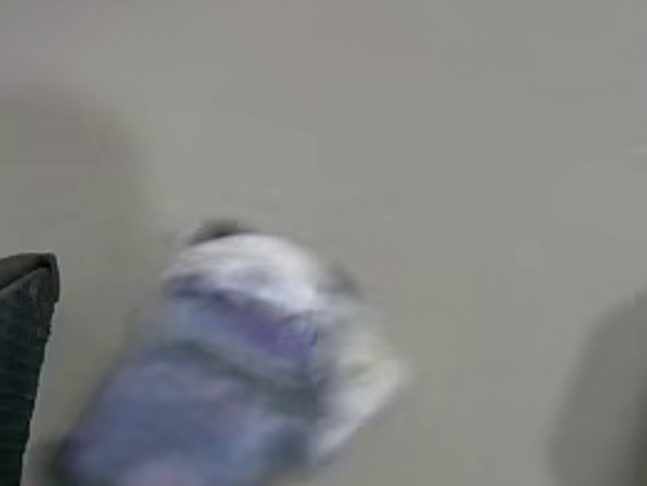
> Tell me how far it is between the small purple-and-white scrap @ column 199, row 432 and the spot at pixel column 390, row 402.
~22 mm
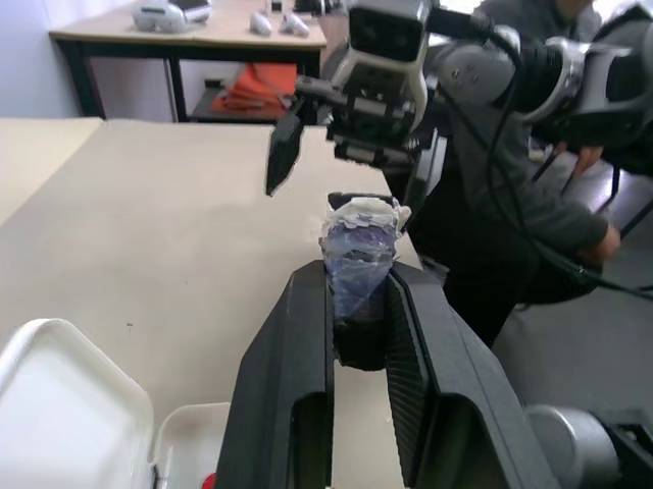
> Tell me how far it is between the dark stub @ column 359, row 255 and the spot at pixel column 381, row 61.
~185 mm
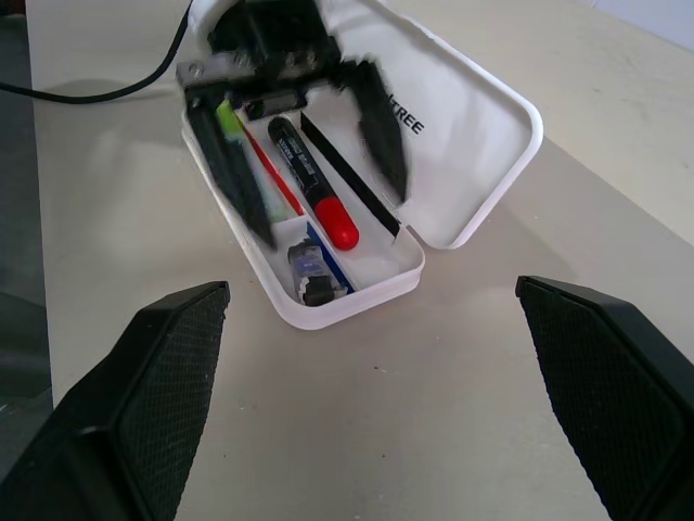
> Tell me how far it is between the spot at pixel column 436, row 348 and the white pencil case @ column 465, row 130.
~120 mm
